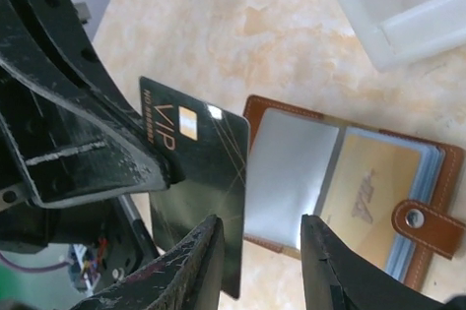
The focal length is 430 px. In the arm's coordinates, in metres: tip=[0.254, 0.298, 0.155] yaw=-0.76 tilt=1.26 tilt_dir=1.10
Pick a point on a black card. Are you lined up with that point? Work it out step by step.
Black card: at (197, 134)
Spot straight below the gripper: (422, 248)
Gap right in the image ~ -0.014 m
Gap up in the image ~ 0.031 m
Image right, in the arm's axes = (cos(yaw), sin(yaw)) = (cos(-0.76), sin(-0.76)) = (0.725, -0.689)
Image up, in the arm's axes = (-sin(yaw), cos(yaw)) = (0.689, 0.725)
Move = gap right * image right + gap up * image up = -0.014 * (0.725, -0.689) + 0.031 * (0.689, 0.725) = (0.011, 0.032) m
Goal = tip + move = (0.254, 0.298) + (0.011, 0.032) = (0.265, 0.330) m
Distance to move = sqrt(0.011**2 + 0.032**2) = 0.034 m
Lined up (within 0.02 m)? 0.034 >= 0.02, so no
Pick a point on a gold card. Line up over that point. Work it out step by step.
Gold card: at (377, 165)
Spot straight below the gripper: (422, 248)
Gap right in the image ~ -0.021 m
Gap up in the image ~ 0.052 m
Image right, in the arm's axes = (cos(yaw), sin(yaw)) = (cos(-0.76), sin(-0.76)) = (0.725, -0.689)
Image up, in the arm's axes = (-sin(yaw), cos(yaw)) = (0.689, 0.725)
Move = gap right * image right + gap up * image up = -0.021 * (0.725, -0.689) + 0.052 * (0.689, 0.725) = (0.021, 0.052) m
Goal = tip + move = (0.254, 0.298) + (0.021, 0.052) = (0.275, 0.350) m
Distance to move = sqrt(0.021**2 + 0.052**2) = 0.056 m
Lined up to begin with (within 0.02 m)? 0.056 >= 0.02, so no
